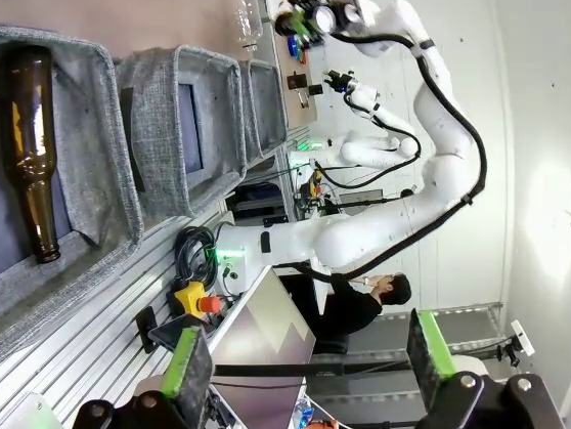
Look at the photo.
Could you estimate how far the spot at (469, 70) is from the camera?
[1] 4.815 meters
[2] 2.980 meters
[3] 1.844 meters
[2] 2.980 meters

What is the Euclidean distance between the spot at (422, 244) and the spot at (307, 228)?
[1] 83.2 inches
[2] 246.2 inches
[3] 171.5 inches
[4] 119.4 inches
[4] 119.4 inches

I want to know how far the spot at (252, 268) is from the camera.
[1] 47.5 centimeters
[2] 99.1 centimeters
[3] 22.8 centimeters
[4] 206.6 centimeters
[2] 99.1 centimeters

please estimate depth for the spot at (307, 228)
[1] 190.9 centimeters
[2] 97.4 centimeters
[2] 97.4 centimeters

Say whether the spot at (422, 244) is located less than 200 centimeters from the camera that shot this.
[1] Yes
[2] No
[2] No

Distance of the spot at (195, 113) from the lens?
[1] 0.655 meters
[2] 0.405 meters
[1] 0.655 meters

